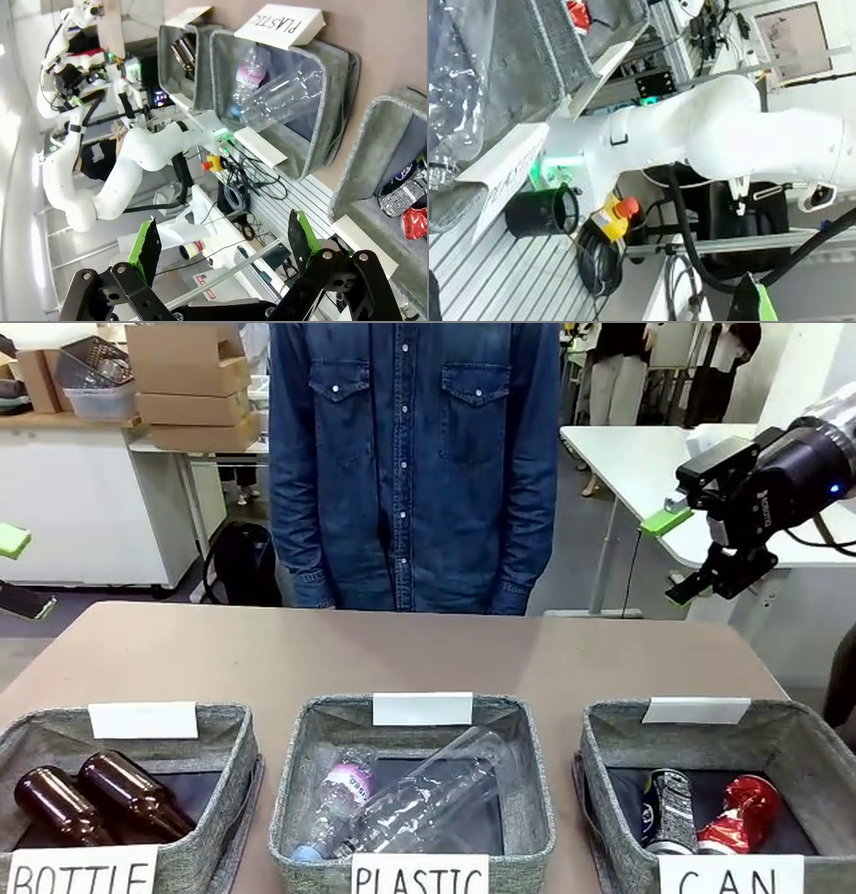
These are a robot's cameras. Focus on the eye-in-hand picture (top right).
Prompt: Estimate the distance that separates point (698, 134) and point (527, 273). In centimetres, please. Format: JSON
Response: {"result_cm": 40.2}

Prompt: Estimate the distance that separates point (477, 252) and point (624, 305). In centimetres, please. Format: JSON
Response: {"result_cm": 52.2}

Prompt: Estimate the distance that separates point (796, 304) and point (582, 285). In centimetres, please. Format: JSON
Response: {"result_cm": 287.0}

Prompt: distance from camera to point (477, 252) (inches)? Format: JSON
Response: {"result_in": 32.7}

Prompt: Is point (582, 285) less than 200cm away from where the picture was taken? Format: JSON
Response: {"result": true}

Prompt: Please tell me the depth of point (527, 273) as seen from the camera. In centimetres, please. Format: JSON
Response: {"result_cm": 94.4}

